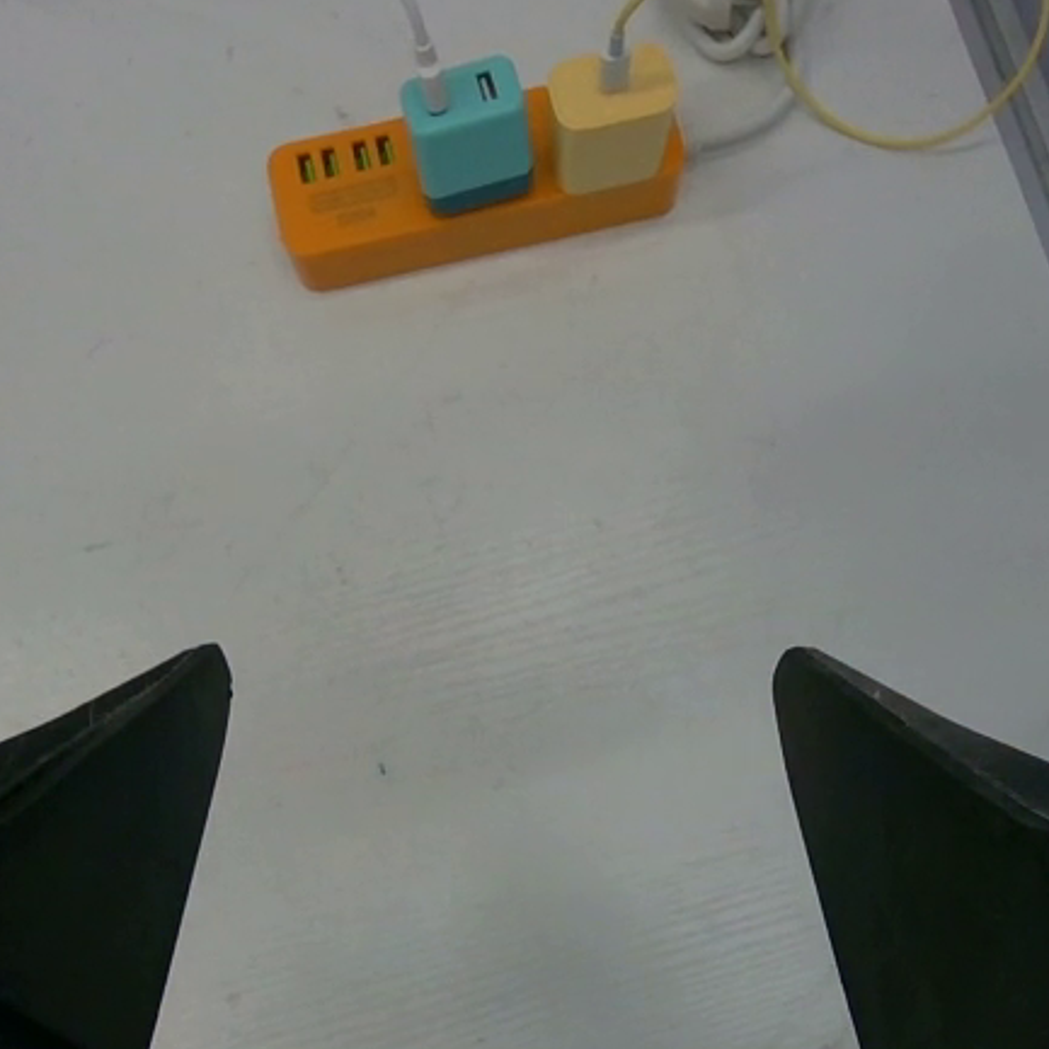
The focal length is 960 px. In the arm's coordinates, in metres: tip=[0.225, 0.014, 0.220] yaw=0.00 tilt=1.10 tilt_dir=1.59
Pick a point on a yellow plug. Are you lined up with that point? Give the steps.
Yellow plug: pixel (614, 119)
Going straight down, the gripper lands at: (530, 731)
Gap right in the picture ≈ 0.032 m
Gap up in the picture ≈ 0.197 m
Picture right, in the arm's axes = (cos(yaw), sin(yaw)) = (cos(0.00), sin(0.00)) = (1.000, 0.000)
Picture up, in the arm's axes = (-sin(yaw), cos(yaw)) = (0.000, 1.000)
Move = gap right × picture right + gap up × picture up = 0.032 × (1.000, 0.000) + 0.197 × (0.000, 1.000) = (0.032, 0.197) m
New position = tip + move = (0.225, 0.014) + (0.032, 0.197) = (0.257, 0.211) m
Length of the move = √(0.032² + 0.197²) = 0.200 m
Lined up (within 0.02 m)? 0.200 ≥ 0.02, so no
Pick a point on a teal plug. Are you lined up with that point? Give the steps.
Teal plug: pixel (463, 127)
Going straight down, the gripper lands at: (530, 731)
Gap right in the picture ≈ -0.018 m
Gap up in the picture ≈ 0.193 m
Picture right, in the arm's axes = (cos(yaw), sin(yaw)) = (cos(0.00), sin(0.00)) = (1.000, 0.000)
Picture up, in the arm's axes = (-sin(yaw), cos(yaw)) = (0.000, 1.000)
Move = gap right × picture right + gap up × picture up = -0.018 × (1.000, 0.000) + 0.193 × (0.000, 1.000) = (-0.018, 0.193) m
New position = tip + move = (0.225, 0.014) + (-0.018, 0.193) = (0.207, 0.207) m
Length of the move = √((-0.018)² + 0.193²) = 0.194 m
Lined up (within 0.02 m)? 0.194 ≥ 0.02, so no
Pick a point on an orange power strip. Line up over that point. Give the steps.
Orange power strip: pixel (350, 228)
Going straight down, the gripper lands at: (530, 731)
Gap right in the picture ≈ -0.065 m
Gap up in the picture ≈ 0.184 m
Picture right, in the arm's axes = (cos(yaw), sin(yaw)) = (cos(0.00), sin(0.00)) = (1.000, 0.000)
Picture up, in the arm's axes = (-sin(yaw), cos(yaw)) = (0.000, 1.000)
Move = gap right × picture right + gap up × picture up = -0.065 × (1.000, 0.000) + 0.184 × (0.000, 1.000) = (-0.065, 0.184) m
New position = tip + move = (0.225, 0.014) + (-0.065, 0.184) = (0.160, 0.198) m
Length of the move = √((-0.065)² + 0.184²) = 0.195 m
Lined up before the move (within 0.02 m)? 0.195 ≥ 0.02, so no
